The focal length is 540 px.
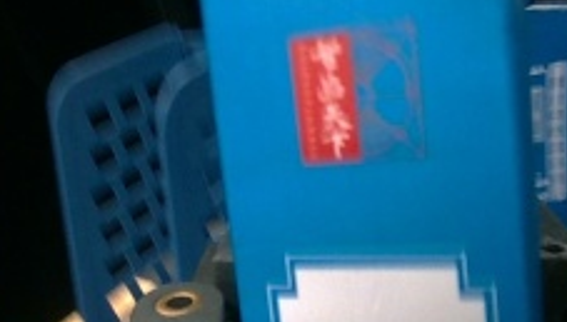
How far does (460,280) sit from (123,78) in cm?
25.1

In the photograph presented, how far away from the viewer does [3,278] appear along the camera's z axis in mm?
1333

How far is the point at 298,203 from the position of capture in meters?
0.069

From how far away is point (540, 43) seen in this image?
0.178 m

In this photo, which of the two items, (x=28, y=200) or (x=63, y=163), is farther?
(x=28, y=200)

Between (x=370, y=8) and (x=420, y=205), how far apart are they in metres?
0.024

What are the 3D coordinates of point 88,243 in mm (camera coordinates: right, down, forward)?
(-95, 41, 277)

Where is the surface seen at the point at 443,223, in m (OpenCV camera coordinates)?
(0.019, 0.007, 0.063)

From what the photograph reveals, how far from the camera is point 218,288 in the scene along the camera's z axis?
82mm

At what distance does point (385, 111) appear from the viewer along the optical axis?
0.063 meters

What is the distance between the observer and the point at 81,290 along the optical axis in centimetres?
27.6

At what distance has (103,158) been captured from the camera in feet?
0.945

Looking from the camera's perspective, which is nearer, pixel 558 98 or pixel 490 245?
pixel 490 245

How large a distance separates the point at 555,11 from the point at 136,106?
8.33 inches

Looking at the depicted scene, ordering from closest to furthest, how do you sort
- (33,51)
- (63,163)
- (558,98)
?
(558,98) < (63,163) < (33,51)

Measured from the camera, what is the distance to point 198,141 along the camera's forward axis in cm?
21.9

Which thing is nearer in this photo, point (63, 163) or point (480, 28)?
point (480, 28)

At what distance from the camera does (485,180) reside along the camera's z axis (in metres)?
0.061

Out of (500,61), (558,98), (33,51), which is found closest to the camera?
(500,61)

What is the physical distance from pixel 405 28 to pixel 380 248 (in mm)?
26

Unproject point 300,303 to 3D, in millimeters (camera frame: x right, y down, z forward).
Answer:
(2, 18, 70)
